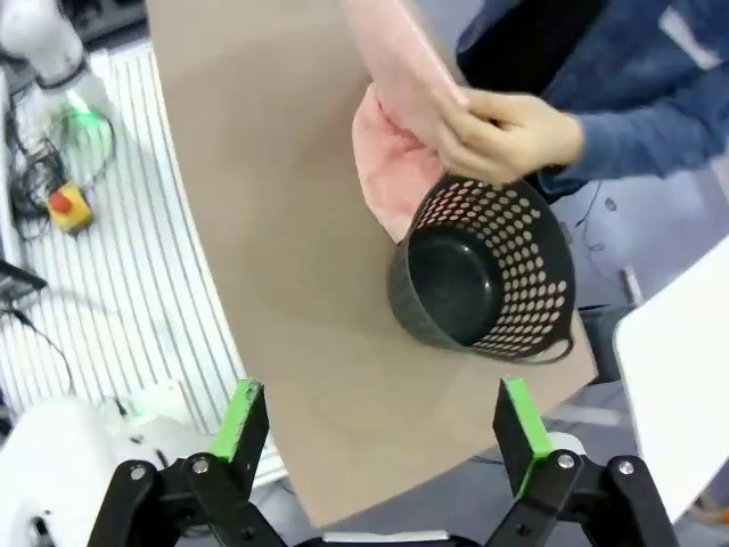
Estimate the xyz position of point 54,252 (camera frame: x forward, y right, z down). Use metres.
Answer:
(0.682, -0.651, -0.060)

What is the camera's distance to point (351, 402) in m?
0.61

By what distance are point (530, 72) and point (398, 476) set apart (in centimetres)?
72.8

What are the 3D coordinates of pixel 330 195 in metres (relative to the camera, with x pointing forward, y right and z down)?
(0.671, -0.058, -0.142)

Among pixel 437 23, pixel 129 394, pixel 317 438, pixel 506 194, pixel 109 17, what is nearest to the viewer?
pixel 506 194

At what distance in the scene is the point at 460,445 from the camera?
25.20 inches

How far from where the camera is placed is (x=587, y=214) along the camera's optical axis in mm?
1903

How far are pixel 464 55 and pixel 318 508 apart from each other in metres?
0.90

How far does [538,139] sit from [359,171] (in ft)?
1.25

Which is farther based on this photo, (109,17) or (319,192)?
(109,17)

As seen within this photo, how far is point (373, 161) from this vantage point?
0.69 meters

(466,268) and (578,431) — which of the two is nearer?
(466,268)

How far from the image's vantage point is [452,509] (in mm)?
1471

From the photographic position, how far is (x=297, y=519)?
128.6cm

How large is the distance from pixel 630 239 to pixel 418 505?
5.762 ft

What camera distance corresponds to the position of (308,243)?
2.124ft

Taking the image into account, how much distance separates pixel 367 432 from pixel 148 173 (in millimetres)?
661

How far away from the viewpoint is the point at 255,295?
615mm

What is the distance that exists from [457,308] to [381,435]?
0.24 meters

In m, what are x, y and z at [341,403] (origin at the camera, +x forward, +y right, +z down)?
(0.612, -0.038, 0.189)

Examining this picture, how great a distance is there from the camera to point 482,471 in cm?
152.6

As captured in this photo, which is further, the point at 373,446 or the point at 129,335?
the point at 129,335

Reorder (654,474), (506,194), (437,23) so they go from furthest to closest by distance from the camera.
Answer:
1. (437,23)
2. (654,474)
3. (506,194)
